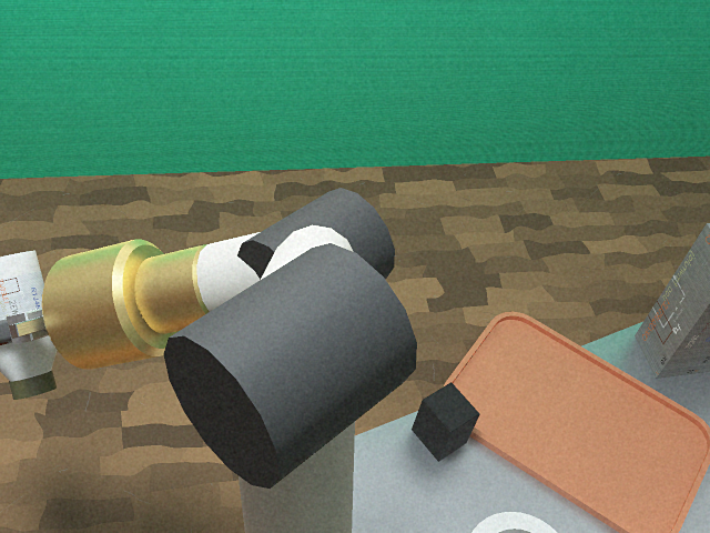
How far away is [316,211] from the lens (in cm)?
54.4

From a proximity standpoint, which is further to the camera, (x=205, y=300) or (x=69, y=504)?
(x=69, y=504)

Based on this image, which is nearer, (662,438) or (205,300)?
(205,300)

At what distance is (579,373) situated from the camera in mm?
1104

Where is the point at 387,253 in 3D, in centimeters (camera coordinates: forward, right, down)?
(55.2, 2.0, -0.8)

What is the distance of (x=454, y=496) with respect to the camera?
97.8 cm

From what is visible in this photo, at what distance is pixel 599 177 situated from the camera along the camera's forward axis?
1.35 metres

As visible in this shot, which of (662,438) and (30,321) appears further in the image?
(662,438)

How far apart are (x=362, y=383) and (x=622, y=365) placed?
86.3 cm

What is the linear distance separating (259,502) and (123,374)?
675 mm

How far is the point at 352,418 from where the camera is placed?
1.105 feet

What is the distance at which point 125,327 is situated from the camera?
0.57 m

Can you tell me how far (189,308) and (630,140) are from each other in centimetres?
96.2

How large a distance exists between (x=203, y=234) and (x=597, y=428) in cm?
53.9

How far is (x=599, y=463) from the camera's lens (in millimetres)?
1026

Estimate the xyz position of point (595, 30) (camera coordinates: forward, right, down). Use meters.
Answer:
(1.174, 0.310, -0.305)

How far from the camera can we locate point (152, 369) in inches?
40.46
